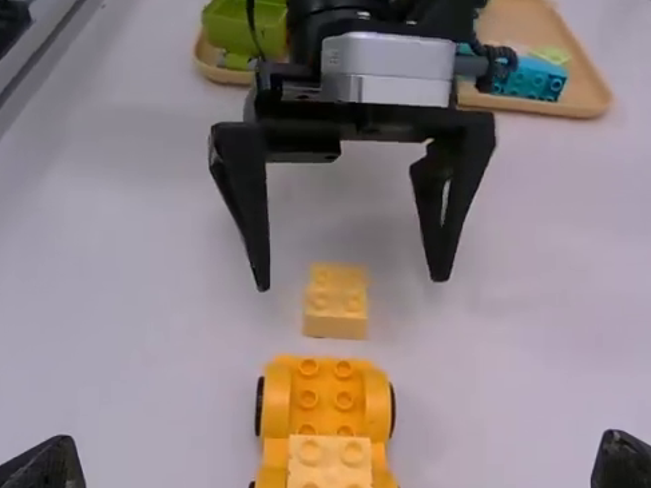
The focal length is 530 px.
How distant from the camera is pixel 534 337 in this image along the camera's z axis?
0.958 ft

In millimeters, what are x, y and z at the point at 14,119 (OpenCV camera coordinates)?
(-227, -90, 388)

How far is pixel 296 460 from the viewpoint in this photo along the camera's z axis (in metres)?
0.192

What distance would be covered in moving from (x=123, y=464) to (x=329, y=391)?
3.74 inches

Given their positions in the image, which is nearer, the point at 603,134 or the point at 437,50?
the point at 437,50

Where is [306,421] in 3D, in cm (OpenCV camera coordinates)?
(-0.8, 7.5, 21.9)

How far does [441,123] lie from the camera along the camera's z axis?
25.4cm

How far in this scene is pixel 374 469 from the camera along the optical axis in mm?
203

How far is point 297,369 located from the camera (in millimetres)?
239

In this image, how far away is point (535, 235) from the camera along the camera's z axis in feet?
1.158

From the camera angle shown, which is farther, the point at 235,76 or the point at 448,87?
the point at 235,76

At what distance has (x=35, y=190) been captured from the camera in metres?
0.339

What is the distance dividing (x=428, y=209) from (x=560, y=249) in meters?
0.114

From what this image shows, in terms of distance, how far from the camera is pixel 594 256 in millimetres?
344

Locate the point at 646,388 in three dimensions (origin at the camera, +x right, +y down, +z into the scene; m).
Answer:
(0.174, 0.078, 0.275)

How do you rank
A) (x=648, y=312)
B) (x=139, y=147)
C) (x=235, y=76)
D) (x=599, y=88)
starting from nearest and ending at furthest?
(x=648, y=312)
(x=139, y=147)
(x=235, y=76)
(x=599, y=88)

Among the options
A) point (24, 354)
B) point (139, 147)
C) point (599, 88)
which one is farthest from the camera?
point (599, 88)

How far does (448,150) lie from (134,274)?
18.6cm

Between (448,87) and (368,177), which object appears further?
(368,177)

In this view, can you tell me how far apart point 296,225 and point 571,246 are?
0.185 m

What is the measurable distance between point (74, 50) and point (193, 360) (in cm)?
34.1

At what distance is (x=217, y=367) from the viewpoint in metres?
0.261

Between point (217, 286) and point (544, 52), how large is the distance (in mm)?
400
